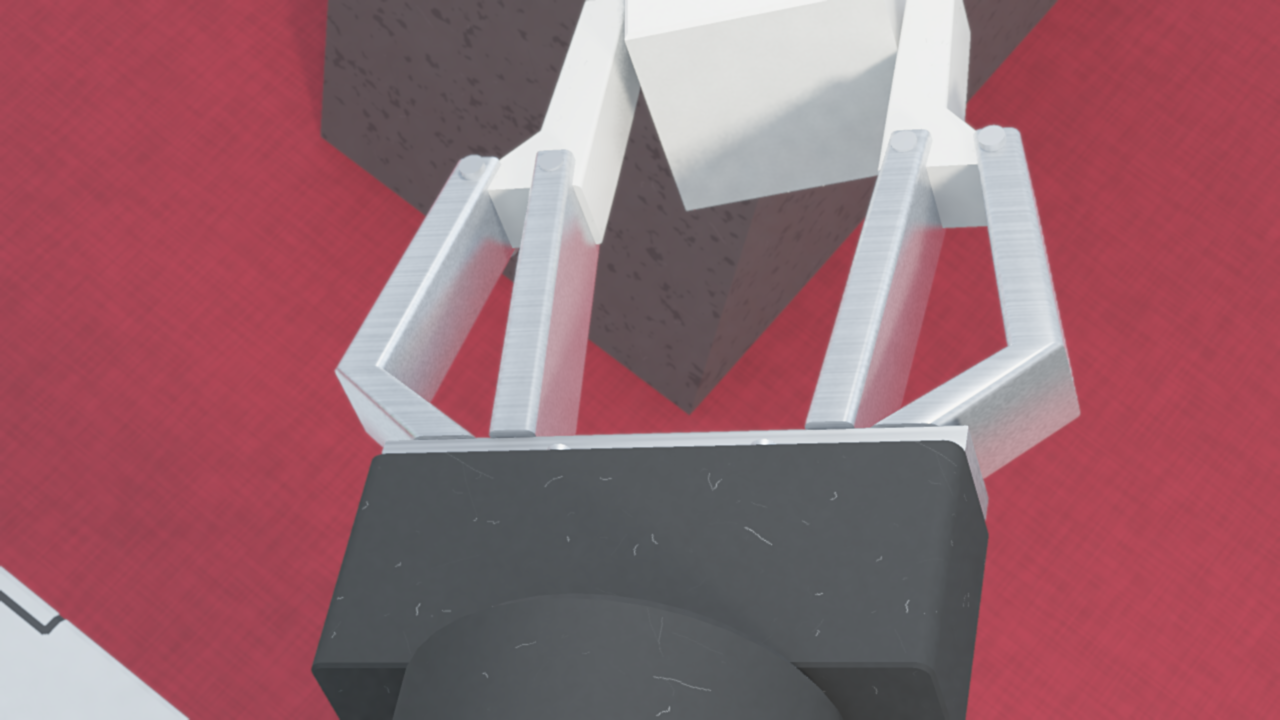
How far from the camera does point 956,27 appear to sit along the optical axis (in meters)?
0.529

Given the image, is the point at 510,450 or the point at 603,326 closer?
the point at 510,450

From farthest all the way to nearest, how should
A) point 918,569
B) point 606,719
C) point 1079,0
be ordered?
point 1079,0
point 918,569
point 606,719

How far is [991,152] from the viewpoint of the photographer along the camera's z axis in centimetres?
49.9

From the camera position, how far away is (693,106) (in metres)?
0.534

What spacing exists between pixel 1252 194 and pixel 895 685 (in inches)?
57.81

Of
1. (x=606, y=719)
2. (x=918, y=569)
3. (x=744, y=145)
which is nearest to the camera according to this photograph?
(x=606, y=719)

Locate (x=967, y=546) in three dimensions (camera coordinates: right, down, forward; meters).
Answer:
(0.050, 0.029, 0.457)

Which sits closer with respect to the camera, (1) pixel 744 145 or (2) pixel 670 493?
(2) pixel 670 493

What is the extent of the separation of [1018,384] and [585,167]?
9.7 cm

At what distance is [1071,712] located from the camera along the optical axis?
5.524 ft

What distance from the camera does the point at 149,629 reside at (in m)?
1.638

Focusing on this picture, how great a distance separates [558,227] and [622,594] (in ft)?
0.277

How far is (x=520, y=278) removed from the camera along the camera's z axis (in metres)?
0.507

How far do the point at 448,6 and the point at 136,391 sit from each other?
304mm

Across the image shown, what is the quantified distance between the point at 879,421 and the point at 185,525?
1.225m

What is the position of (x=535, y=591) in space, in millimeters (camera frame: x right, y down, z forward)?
(-16, 36, 458)

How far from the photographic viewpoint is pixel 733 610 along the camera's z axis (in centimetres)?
44.6

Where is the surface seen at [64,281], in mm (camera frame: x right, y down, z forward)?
(-333, -45, 1727)

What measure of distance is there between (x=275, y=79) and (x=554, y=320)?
1329 millimetres

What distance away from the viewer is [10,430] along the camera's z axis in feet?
5.515

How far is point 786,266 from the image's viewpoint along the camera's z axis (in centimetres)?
169.2
